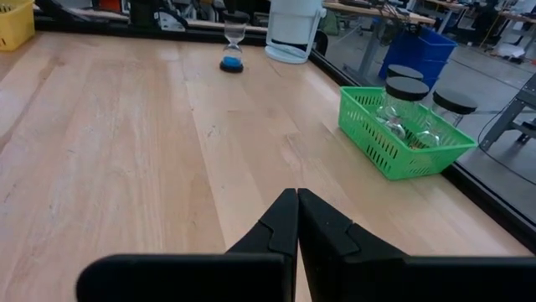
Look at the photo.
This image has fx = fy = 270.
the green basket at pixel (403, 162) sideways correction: 0.139 metres right.
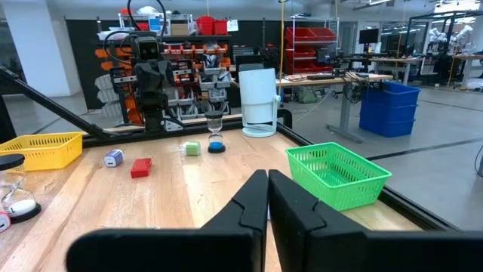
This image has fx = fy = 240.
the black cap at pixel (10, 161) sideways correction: 0.357 metres left.
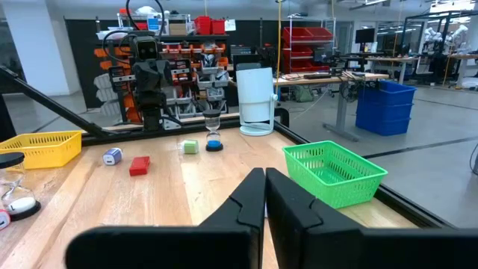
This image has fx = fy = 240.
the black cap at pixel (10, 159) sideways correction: 0.350 metres left.
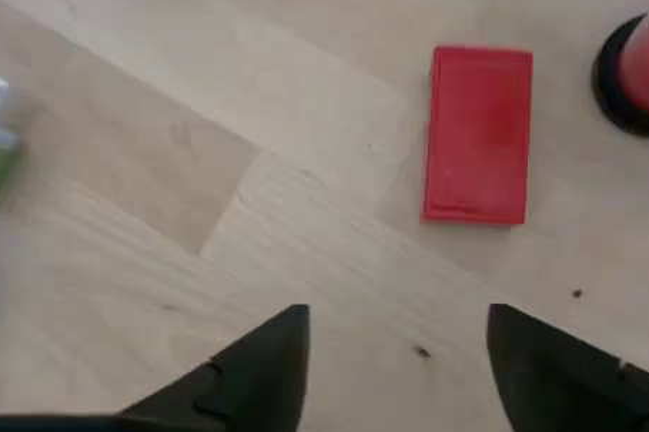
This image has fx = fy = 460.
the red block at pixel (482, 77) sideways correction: 0.035 metres right.
